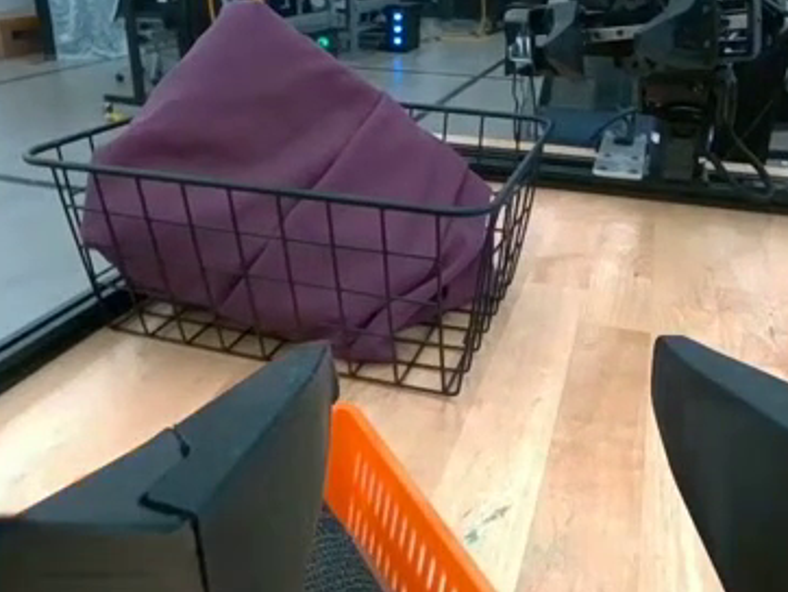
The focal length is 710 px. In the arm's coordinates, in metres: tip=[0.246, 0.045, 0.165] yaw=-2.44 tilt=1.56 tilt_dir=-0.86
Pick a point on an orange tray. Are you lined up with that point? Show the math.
Orange tray: pixel (412, 549)
Where the gripper would land if lowered vertically: below the picture
Offset right in the picture ~ -0.014 m
Offset up in the picture ~ 0.098 m
Picture right, in the arm's axes = (cos(yaw), sin(yaw)) = (cos(-2.44), sin(-2.44)) = (-0.764, -0.645)
Picture up, in the arm's axes = (-sin(yaw), cos(yaw)) = (0.645, -0.764)
Move = offset right * picture right + offset up * picture up = -0.014 * (-0.764, -0.645) + 0.098 * (0.645, -0.764) = (0.074, -0.066) m
Target = tip + move = (0.246, 0.045) + (0.074, -0.066) = (0.320, -0.021) m
Length of the move = sqrt(0.074**2 + (-0.066)**2) = 0.099 m
Lined up (within 0.02 m)? 0.099 >= 0.02, so no
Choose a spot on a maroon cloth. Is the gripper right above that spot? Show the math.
Maroon cloth: pixel (262, 118)
Where the gripper would land if lowered vertically: below the picture
Offset right in the picture ~ -0.118 m
Offset up in the picture ~ 0.344 m
Picture right, in the arm's axes = (cos(yaw), sin(yaw)) = (cos(-2.44), sin(-2.44)) = (-0.764, -0.645)
Picture up, in the arm's axes = (-sin(yaw), cos(yaw)) = (0.645, -0.764)
Move = offset right * picture right + offset up * picture up = -0.118 * (-0.764, -0.645) + 0.344 * (0.645, -0.764) = (0.312, -0.187) m
Target = tip + move = (0.246, 0.045) + (0.312, -0.187) = (0.558, -0.142) m
Length of the move = sqrt(0.312**2 + (-0.187)**2) = 0.364 m
Lined up (within 0.02 m)? 0.364 >= 0.02, so no
